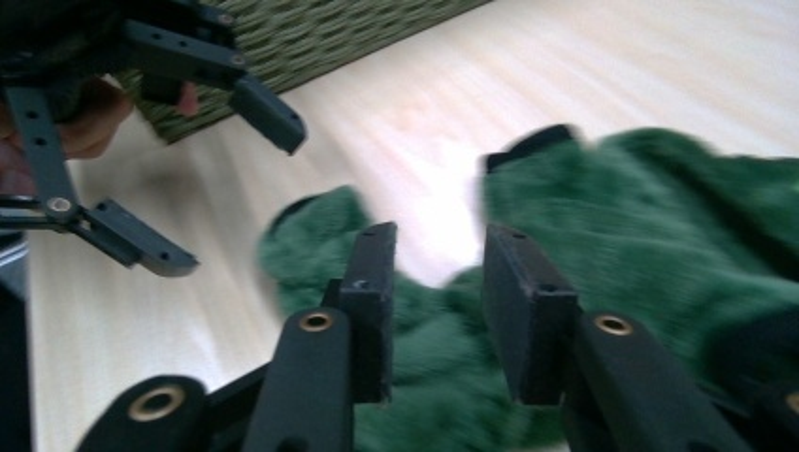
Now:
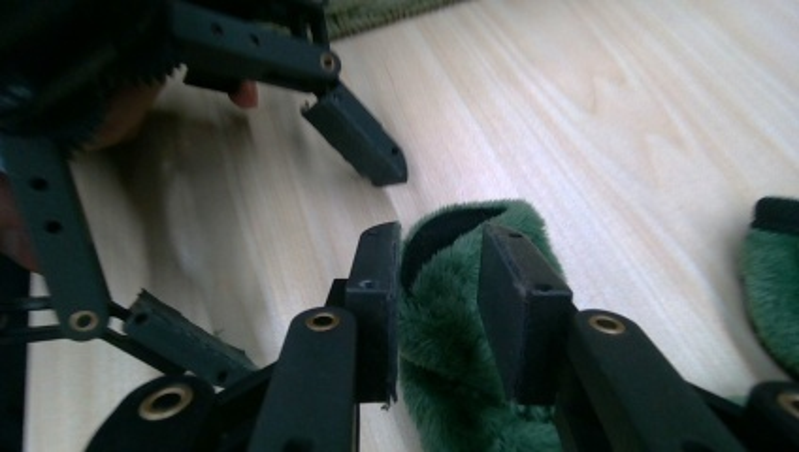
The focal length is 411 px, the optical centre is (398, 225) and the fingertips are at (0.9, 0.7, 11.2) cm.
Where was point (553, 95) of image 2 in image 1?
[378, 122]
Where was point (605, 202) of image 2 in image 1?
[410, 180]
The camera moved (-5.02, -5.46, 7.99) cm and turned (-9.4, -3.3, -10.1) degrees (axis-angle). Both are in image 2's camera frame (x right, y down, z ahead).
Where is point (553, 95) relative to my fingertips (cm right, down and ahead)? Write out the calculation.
Match in image 1: (378, 122)
Lens distortion: small
Corrected for the turn = (378, 122) rotated by (9.4, 3.3, 10.1) degrees = (427, 47)
Parallax in x = 427 - 553 = -126 px
Pixels from centre = 427 - 398 = 29 px
Depth = (focal length × move right - pixels from centre × move ahead) / parallax = (411 × (-5.02) - 29 × 7.99) / (-126) = (-2063.22 - 231.71) / (-126) = -2294.93 / (-126) = 18.2 cm
Right of the camera = (x - centre x) × depth / focal length = (553 - 398) × 18.2 / 411 = 6.9 cm
Down from the camera = (y - centre y) × depth / focal length = (95 - 225) × 18.2 / 411 = -5.8 cm
From the fingertips = (right, down, depth) - fingertips = (6.9, -5.8, 18.2) - (0.9, 0.7, 11.2) = (6.0, -6.5, 7.0) cm
Between the fingers? no
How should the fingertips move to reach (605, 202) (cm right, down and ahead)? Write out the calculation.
Match in image 1: (410, 180)
Lens distortion: small
Corrected for the turn = (410, 180) rotated by (9.4, 3.3, 10.1) degrees = (449, 115)
Parallax in x = 449 - 605 = -156 px
Pixels from centre = 449 - 398 = 51 px
Depth = (focal length × move right - pixels from centre × move ahead) / parallax = (411 × (-5.02) - 51 × 7.99) / (-156) = (-2063.22 - 407.49) / (-156) = -2470.71 / (-156) = 15.8 cm
Right of the camera = (x - centre x) × depth / focal length = (605 - 398) × 15.8 / 411 = 8.0 cm
Down from the camera = (y - centre y) × depth / focal length = (202 - 225) × 15.8 / 411 = -0.9 cm
From the fingertips = (right, down, depth) - fingertips = (8.0, -0.9, 15.8) - (0.9, 0.7, 11.2) = (7.1, -1.6, 4.6) cm
Between the fingers? no
